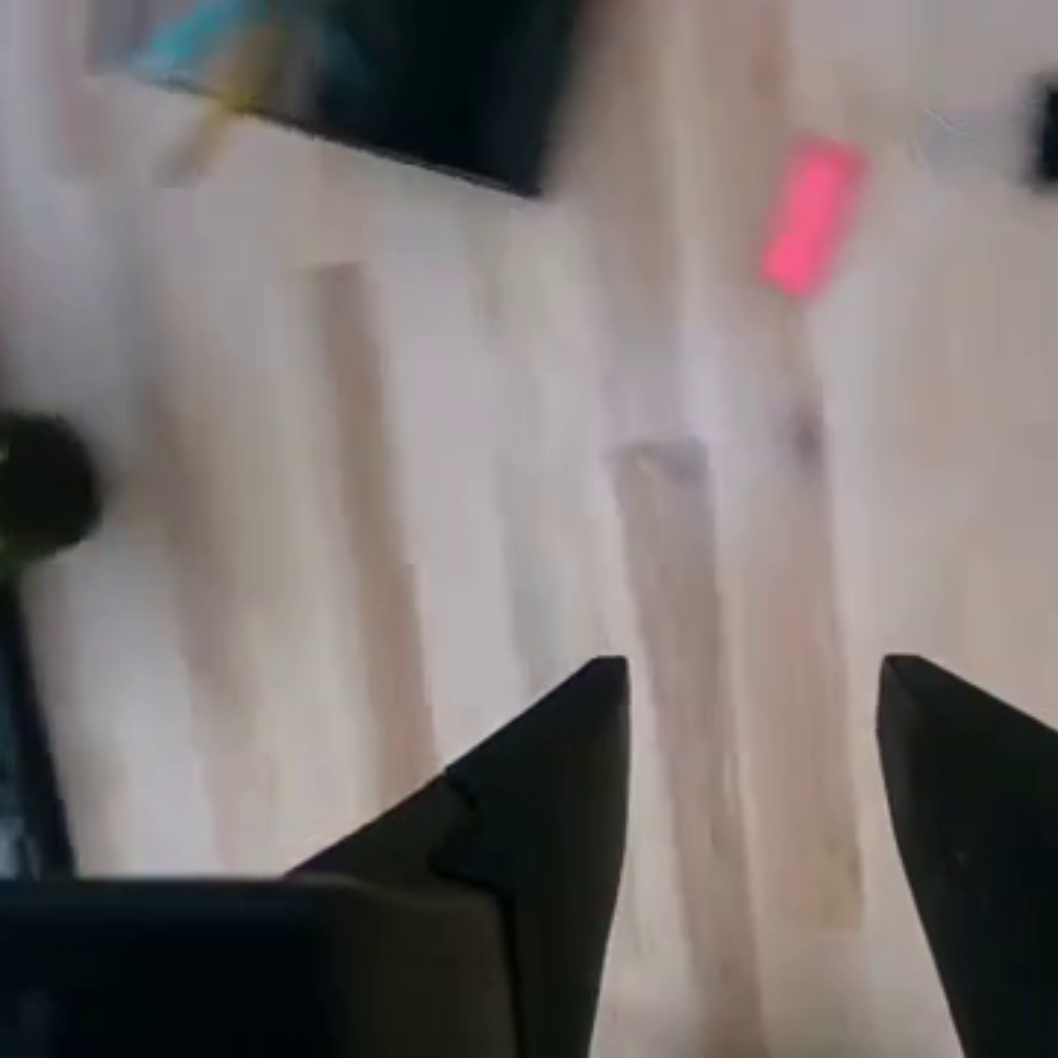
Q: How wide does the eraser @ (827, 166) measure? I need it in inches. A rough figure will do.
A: Maybe 1 in.
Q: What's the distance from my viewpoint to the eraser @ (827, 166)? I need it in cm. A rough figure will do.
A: I'd estimate 32 cm.
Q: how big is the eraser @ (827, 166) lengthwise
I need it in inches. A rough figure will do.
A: I'd guess 2 in.
